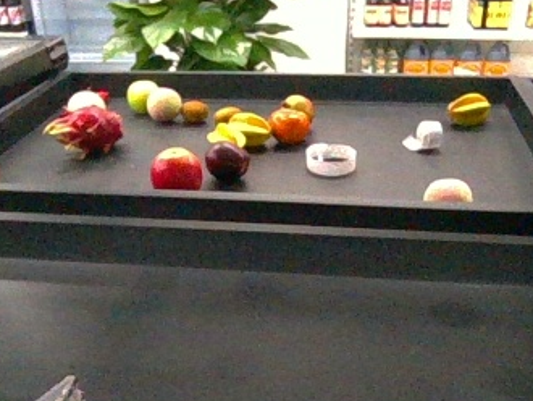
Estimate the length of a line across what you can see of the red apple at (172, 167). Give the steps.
True size ≈ 8.6 cm
Opposite edges: (152, 167), (201, 169)
Size in pixels = √((201 - 152)² + (169 - 167)²) = 49 px
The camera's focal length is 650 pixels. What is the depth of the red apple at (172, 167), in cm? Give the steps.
Distance = focal length · true size / size in pixels = 650 · 8.6 / 49 = 114.1 cm
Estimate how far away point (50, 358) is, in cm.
78.9
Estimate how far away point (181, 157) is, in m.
1.15
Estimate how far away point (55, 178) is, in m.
1.24
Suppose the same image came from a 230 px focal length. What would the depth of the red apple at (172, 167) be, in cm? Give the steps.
Distance = focal length · true size / size in pixels = 230 · 8.6 / 49 = 40.4 cm
